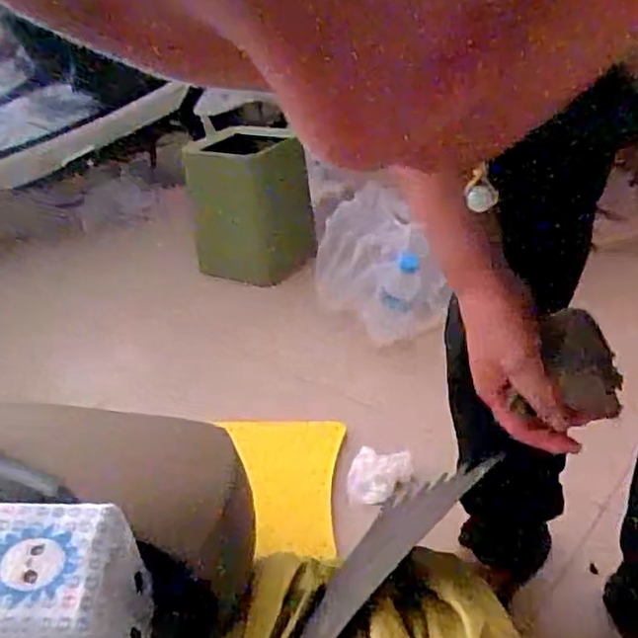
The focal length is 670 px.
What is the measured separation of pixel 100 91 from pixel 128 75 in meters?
0.097

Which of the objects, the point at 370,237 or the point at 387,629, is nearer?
the point at 387,629

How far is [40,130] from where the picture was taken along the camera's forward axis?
1.711 metres

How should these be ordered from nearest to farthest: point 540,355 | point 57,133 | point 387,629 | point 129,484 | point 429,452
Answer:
1. point 540,355
2. point 387,629
3. point 129,484
4. point 429,452
5. point 57,133

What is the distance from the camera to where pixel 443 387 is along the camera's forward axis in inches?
50.54

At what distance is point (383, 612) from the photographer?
551 millimetres

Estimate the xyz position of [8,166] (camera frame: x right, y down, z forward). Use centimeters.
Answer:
(-75.7, -37.2, 163.5)

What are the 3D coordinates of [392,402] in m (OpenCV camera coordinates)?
(0.140, 0.159, 1.278)

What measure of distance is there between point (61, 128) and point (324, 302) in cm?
92.9

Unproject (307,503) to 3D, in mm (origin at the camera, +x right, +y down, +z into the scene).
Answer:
(-15, 243, 886)

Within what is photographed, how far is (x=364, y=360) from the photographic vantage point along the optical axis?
51.59 inches

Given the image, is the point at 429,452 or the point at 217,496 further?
the point at 429,452

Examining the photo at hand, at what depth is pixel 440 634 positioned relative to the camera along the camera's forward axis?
54.6cm

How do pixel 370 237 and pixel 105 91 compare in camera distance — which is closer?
pixel 370 237

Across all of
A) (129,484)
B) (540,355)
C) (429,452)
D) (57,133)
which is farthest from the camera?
(57,133)

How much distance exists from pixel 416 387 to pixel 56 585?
2.919 ft

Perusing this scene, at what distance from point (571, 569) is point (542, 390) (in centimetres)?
50.7

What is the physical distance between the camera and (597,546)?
0.854m

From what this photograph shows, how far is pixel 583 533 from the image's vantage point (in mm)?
870

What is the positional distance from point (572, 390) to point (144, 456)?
0.486 m

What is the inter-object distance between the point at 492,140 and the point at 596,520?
22.72 inches

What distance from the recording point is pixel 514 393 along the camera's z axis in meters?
0.461

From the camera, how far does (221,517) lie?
759 mm
